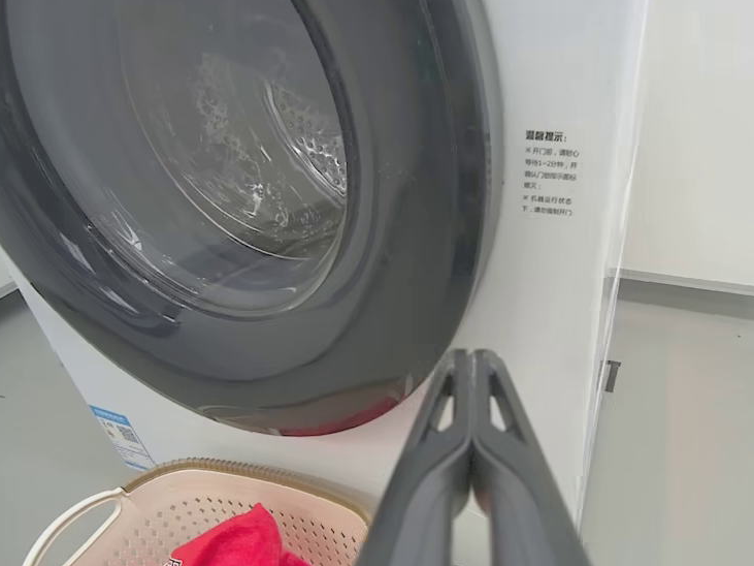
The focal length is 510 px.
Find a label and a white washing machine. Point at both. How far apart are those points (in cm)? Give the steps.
Label: at (549, 162), depth ~ 25.9 cm
White washing machine: at (365, 173), depth ~ 25.9 cm
Gap across the image ~ 9.4 cm
Depth gap = 25.9 - 25.9 = 0.0 cm
Total distance = sqrt(gap across the image**2 + depth gap**2) = sqrt(9.4**2 + 0.0**2) = 9.4 cm
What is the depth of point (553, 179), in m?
0.263
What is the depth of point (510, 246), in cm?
29.3
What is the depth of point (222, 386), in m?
0.363
